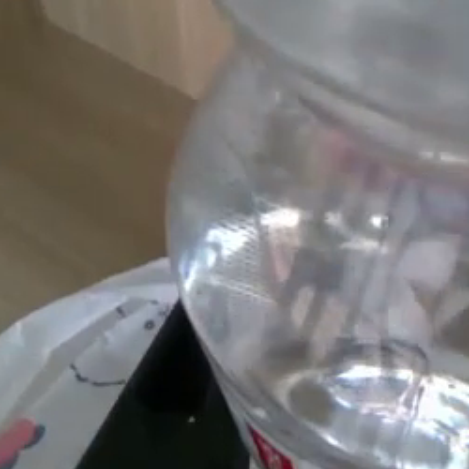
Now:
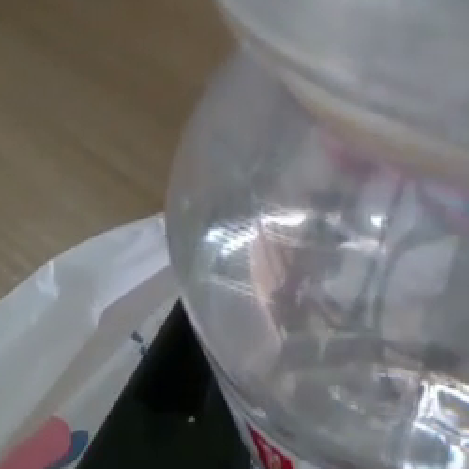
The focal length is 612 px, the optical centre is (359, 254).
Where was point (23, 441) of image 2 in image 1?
[3, 435]
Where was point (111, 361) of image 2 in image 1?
[56, 383]
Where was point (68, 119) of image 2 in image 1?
[6, 206]
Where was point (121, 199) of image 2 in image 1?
[51, 269]
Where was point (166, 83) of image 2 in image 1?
[81, 175]
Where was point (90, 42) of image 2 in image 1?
[19, 141]
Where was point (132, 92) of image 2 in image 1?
[55, 183]
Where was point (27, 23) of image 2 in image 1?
out of view
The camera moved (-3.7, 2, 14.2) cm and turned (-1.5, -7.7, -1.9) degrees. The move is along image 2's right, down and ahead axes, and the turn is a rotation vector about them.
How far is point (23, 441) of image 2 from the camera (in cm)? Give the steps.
In image 1: (3, 435)
Lens distortion: too large to triangulate
Depth ~ 18.6 cm
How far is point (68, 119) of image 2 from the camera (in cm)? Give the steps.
In image 1: (6, 206)
Lens distortion: too large to triangulate
Depth ~ 34.2 cm
